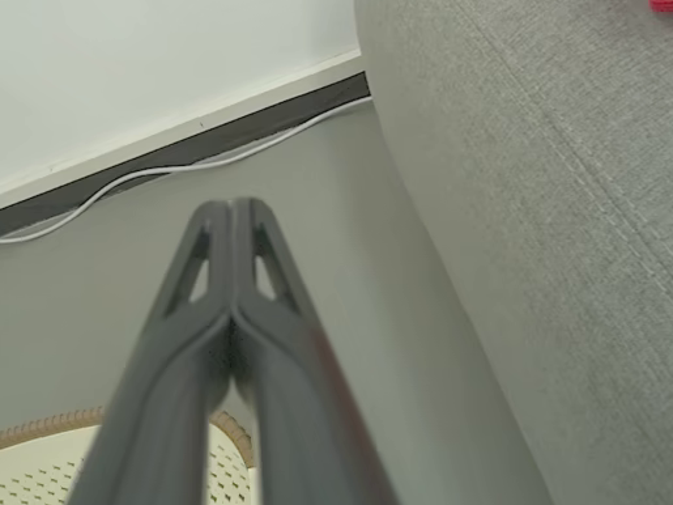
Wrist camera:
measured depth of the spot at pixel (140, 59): 60.0 cm
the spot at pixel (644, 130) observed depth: 21.8 cm
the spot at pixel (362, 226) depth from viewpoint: 60.0 cm
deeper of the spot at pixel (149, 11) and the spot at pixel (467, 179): the spot at pixel (149, 11)
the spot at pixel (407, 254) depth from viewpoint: 57.2 cm
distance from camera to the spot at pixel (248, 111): 66.7 cm
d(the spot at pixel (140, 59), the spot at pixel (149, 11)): 5.4 cm
